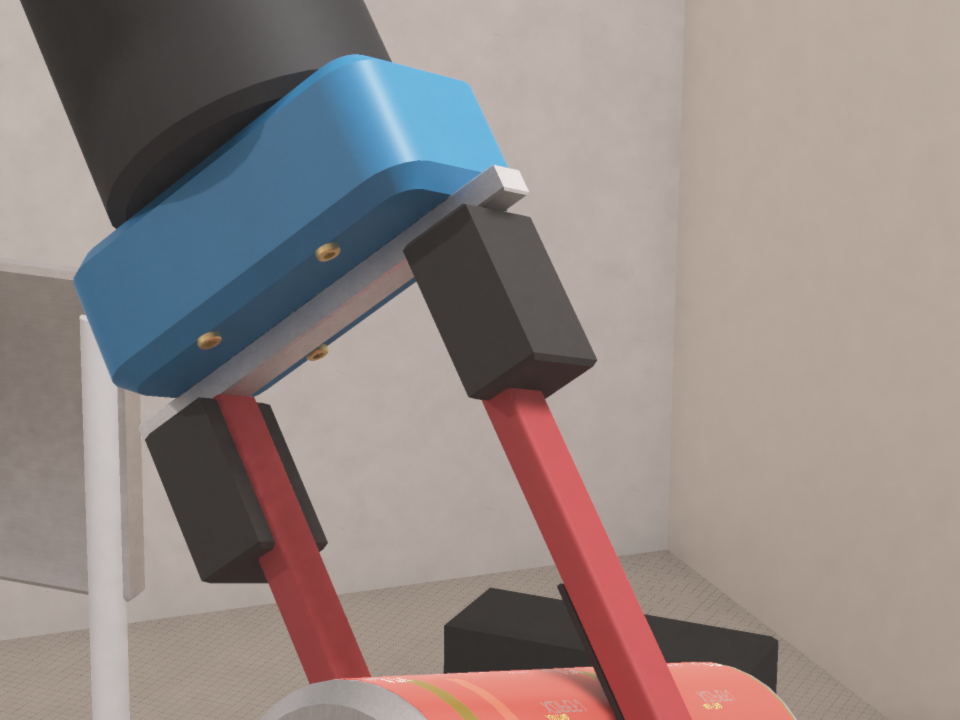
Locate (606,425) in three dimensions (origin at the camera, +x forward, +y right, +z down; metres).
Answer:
(3.791, 0.172, 0.089)

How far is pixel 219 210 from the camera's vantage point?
0.555m

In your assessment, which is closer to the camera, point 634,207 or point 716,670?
point 716,670

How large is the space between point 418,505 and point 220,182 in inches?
124.77

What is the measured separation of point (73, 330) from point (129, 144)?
1.478 metres

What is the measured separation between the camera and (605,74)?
3.646 m

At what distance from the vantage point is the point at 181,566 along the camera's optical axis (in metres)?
3.609

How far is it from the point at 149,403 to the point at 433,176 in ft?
9.904

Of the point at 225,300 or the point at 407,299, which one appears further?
the point at 407,299

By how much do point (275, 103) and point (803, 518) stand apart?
298.4 centimetres

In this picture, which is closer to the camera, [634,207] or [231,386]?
[231,386]

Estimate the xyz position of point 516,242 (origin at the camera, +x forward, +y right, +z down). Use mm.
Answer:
(544, 7, -23)

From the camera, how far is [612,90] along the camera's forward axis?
11.994 feet

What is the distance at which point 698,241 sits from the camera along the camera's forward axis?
3694 millimetres

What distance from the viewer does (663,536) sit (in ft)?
12.711

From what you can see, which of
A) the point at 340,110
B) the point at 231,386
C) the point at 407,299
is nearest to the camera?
the point at 340,110

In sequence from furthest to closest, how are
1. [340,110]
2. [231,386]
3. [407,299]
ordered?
[407,299] → [231,386] → [340,110]

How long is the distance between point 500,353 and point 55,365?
1535 mm

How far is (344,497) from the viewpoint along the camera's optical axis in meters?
3.671

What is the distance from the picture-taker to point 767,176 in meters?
3.492

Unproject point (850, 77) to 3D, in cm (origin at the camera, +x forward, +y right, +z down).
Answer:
(327.2, 43.6, -33.2)

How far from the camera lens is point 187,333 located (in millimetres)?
560
